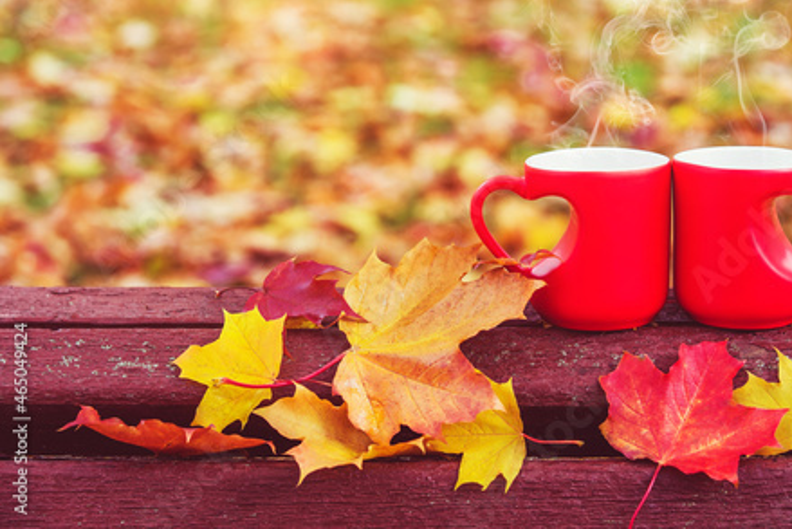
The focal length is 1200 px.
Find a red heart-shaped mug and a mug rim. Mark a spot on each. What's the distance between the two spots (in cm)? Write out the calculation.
Red heart-shaped mug: pixel (596, 235), depth ≈ 68.2 cm
Mug rim: pixel (598, 159), depth ≈ 72.4 cm
Gap across the image ≈ 4.6 cm
Depth gap = 72.4 − 68.2 = 4.2 cm
Total distance = √(gap across the image² + depth gap²) = √(4.6² + 4.2²) = 6.2 cm
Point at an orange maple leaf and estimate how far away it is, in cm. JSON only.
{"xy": [163, 436], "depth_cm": 62.6}
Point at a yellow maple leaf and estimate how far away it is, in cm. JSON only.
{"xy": [421, 340], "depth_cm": 65.6}
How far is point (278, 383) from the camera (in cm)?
65.1
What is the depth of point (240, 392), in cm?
65.1
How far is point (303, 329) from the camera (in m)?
0.716
